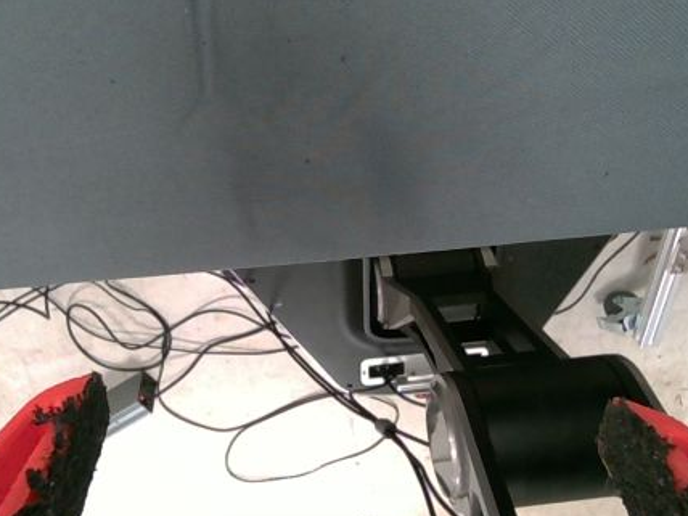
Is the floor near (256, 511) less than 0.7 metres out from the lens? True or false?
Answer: False
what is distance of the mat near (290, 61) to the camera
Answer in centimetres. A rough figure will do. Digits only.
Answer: 20
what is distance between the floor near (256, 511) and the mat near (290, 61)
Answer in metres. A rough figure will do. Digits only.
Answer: 1.68
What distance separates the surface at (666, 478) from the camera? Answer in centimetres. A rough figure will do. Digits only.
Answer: 8
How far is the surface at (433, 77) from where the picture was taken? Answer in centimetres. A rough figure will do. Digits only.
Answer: 21
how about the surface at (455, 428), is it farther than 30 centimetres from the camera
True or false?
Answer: True
